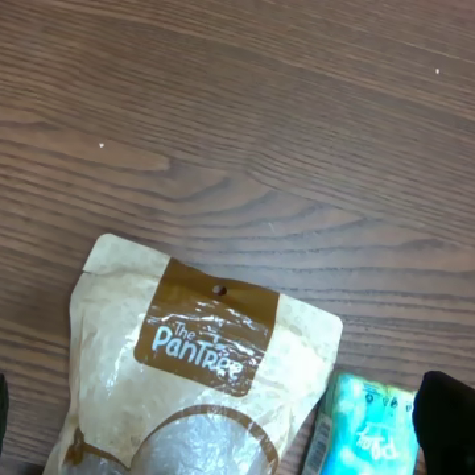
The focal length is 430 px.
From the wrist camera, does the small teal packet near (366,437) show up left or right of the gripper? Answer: right
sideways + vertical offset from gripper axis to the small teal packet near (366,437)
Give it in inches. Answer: 3.4in to the right and 4.9in down
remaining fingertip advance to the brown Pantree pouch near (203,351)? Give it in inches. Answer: 4.3in
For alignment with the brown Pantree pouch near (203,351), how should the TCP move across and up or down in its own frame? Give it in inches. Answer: 0.1in to the left and 3.3in down
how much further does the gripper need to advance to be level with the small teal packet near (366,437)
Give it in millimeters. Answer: 89mm
